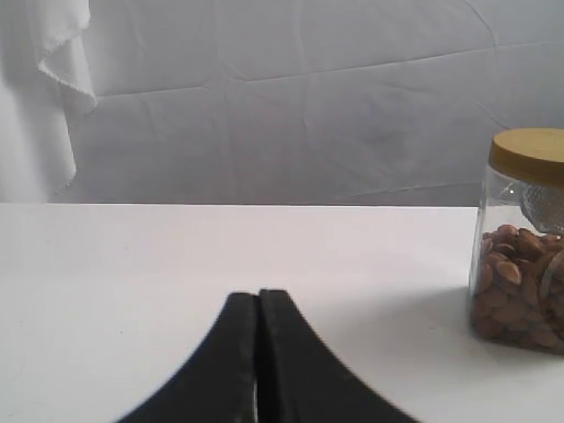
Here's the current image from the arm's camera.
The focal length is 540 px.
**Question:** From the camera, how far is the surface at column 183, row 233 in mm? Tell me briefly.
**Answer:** 610 mm.

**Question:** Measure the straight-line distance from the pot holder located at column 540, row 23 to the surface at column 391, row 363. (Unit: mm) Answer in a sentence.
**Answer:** I can't spot any pot holder.

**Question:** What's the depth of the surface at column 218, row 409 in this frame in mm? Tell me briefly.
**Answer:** 70 mm.

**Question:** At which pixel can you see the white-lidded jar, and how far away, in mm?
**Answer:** This photo doesn't show any white-lidded jar.

